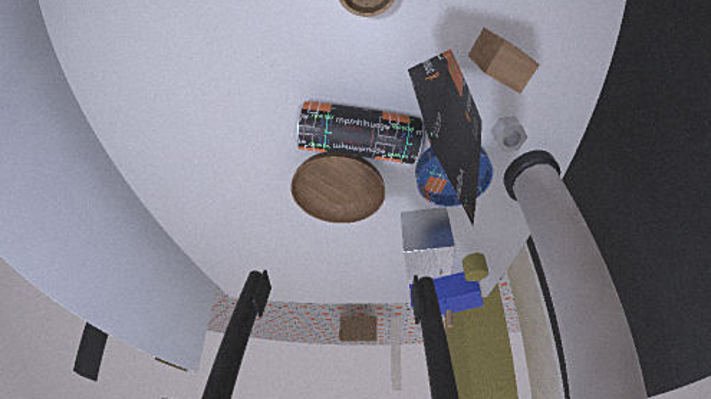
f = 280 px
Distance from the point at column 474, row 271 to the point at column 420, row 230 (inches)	7 inches
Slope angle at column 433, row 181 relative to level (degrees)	1°
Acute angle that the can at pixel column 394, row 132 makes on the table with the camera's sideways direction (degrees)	8°
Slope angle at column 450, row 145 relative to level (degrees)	70°
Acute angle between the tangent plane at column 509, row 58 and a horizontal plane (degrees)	0°
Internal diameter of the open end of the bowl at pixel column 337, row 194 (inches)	5 inches
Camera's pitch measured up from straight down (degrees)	47°
